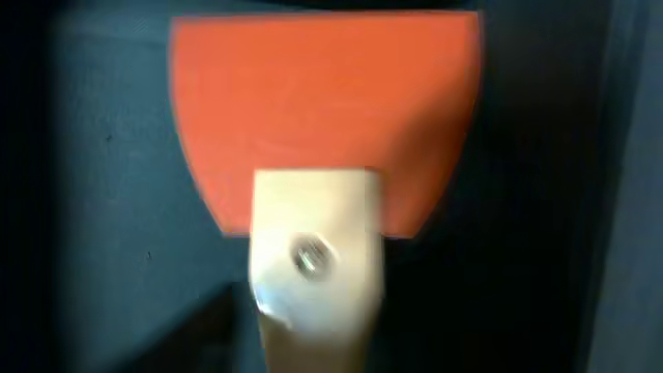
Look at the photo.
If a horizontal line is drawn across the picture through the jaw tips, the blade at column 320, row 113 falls above it.
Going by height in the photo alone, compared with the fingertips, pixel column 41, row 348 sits lower.
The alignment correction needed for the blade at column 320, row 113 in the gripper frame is 2 mm to the left and 53 mm up.
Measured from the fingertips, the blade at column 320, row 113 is 54 mm away.
